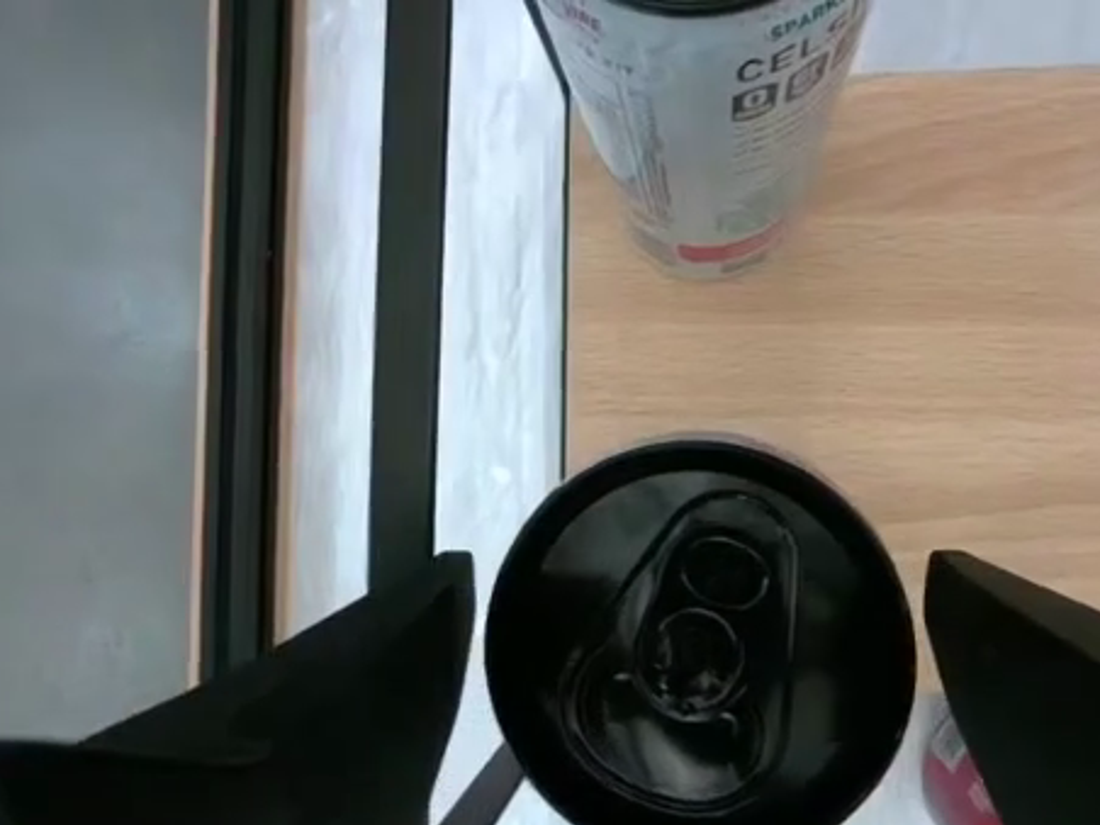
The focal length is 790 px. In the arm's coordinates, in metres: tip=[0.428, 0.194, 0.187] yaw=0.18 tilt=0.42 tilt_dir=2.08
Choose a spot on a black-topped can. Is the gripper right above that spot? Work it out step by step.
Black-topped can: pixel (702, 655)
Going straight down, the gripper lands at: (692, 583)
Gap right in the image ≈ 0.002 m
Gap up in the image ≈ -0.007 m
Image right, in the arm's axes = (cos(yaw), sin(yaw)) = (cos(0.18), sin(0.18)) = (0.984, 0.179)
Image up, in the arm's axes = (-sin(yaw), cos(yaw)) = (-0.179, 0.984)
Move = gap right · image right + gap up · image up = 0.002 · (0.984, 0.179) + (-0.007) · (-0.179, 0.984) = (0.003, -0.007) m
Target = tip + move = (0.428, 0.194) + (0.003, -0.007) = (0.431, 0.187) m
Length of the move = √(0.003² + (-0.007)²) = 0.008 m
Lined up (within 0.02 m)? 0.008 < 0.02, so yes
